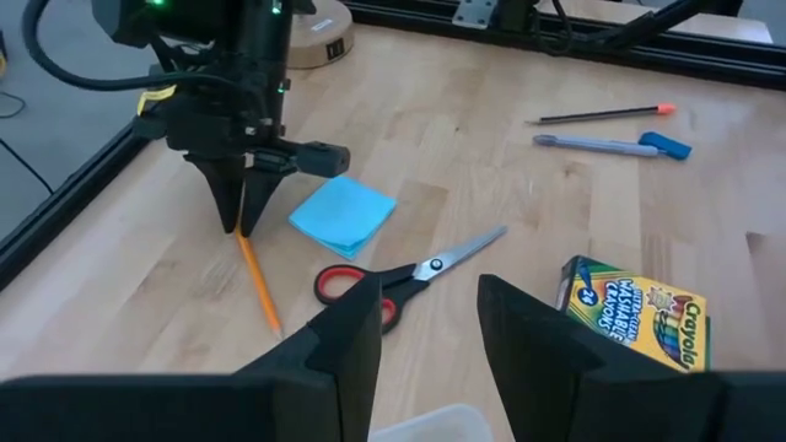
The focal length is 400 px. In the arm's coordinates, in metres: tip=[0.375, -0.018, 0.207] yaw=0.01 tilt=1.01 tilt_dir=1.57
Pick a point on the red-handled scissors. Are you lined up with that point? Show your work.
Red-handled scissors: at (405, 276)
Spot straight below the gripper: (407, 439)
Error right in the image ≈ 0.000 m
Error up in the image ≈ 0.124 m
Image right, in the arm's axes = (cos(yaw), sin(yaw)) = (cos(0.01), sin(0.01)) = (1.000, 0.010)
Image up, in the arm's axes = (-sin(yaw), cos(yaw)) = (-0.010, 1.000)
Move = error right × image right + error up × image up = 0.000 × (1.000, 0.010) + 0.124 × (-0.010, 1.000) = (-0.001, 0.124) m
Target = tip + move = (0.375, -0.018) + (-0.001, 0.124) = (0.374, 0.106) m
Distance to move = √((-0.001)² + 0.124²) = 0.124 m
Lined up (within 0.02 m)? 0.124 ≥ 0.02, so no
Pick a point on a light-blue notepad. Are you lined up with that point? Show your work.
Light-blue notepad: at (344, 215)
Spot straight below the gripper: (407, 439)
Error right in the image ≈ -0.058 m
Error up in the image ≈ 0.191 m
Image right, in the arm's axes = (cos(yaw), sin(yaw)) = (cos(0.01), sin(0.01)) = (1.000, 0.010)
Image up, in the arm's axes = (-sin(yaw), cos(yaw)) = (-0.010, 1.000)
Move = error right × image right + error up × image up = -0.058 × (1.000, 0.010) + 0.191 × (-0.010, 1.000) = (-0.060, 0.190) m
Target = tip + move = (0.375, -0.018) + (-0.060, 0.190) = (0.315, 0.172) m
Distance to move = √((-0.060)² + 0.190²) = 0.199 m
Lined up (within 0.02 m)? 0.199 ≥ 0.02, so no
